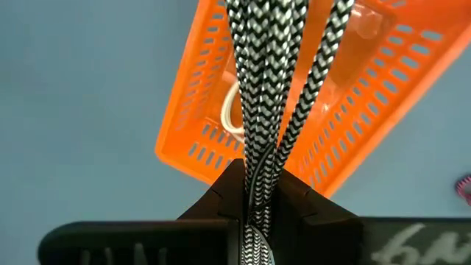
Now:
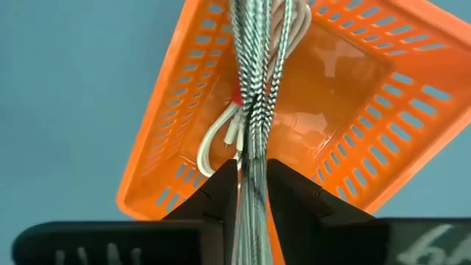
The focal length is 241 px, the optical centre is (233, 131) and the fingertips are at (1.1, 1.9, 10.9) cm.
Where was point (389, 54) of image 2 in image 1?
[392, 7]
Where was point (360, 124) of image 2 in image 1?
[366, 75]
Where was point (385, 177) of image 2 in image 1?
[385, 113]
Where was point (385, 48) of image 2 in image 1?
[388, 0]
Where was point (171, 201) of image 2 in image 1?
[199, 153]
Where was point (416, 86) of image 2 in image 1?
[414, 33]
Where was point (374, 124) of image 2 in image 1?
[378, 73]
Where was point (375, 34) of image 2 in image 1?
out of view
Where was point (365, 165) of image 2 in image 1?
[370, 108]
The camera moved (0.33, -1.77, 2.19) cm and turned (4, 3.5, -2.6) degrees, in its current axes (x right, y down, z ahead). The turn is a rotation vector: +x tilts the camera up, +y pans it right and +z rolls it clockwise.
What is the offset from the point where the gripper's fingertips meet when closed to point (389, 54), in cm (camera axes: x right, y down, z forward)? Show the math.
Match in image 1: (392, 7)
Lens distortion: small
Without the rotation = (392, 7) rotated by (-4, -3.5, 2.6) degrees = (372, 38)
Disparity in x = 372 - 389 = -17 px
Pixels from centre = 372 - 233 = 139 px
Depth = (focal length * move right - pixels from centre * move ahead) / disparity = (241 * 0.33 - 139 * 2.19) / (-17) = (79.53 - 304.41) / (-17) = -224.88 / (-17) = 13.2 cm
Right of the camera: about 8.7 cm
Down from the camera: about -4.3 cm
From the fingertips = (right, down, depth) - fingertips = (8.7, -4.3, 13.2) - (1.1, 1.9, 10.9) = (7.6, -6.2, 2.3) cm
Would the fingertips close on that exact spot? no
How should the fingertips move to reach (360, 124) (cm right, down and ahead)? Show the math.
Match in image 1: (366, 75)
Lens distortion: small
Without the rotation = (366, 75) rotated by (-4, -3.5, 2.6) degrees = (348, 99)
Disparity in y = 99 - 124 = -25 px
Pixels from centre = 99 - 131 = -32 px
Depth = (focal length * move down - pixels from centre * move ahead) / disparity = (241 * (-1.77) - (-32) * 2.19) / (-25) = (-426.57 - (-70.08)) / (-25) = -356.49 / (-25) = 14.3 cm
Right of the camera = (x - centre x) * depth / focal length = (360 - 233) * 14.3 / 241 = 7.5 cm
Down from the camera = (y - centre y) * depth / focal length = (124 - 131) * 14.3 / 241 = -0.4 cm
From the fingertips = (right, down, depth) - fingertips = (7.5, -0.4, 14.3) - (1.1, 1.9, 10.9) = (6.4, -2.3, 3.4) cm
Would the fingertips close on that exact spot? no
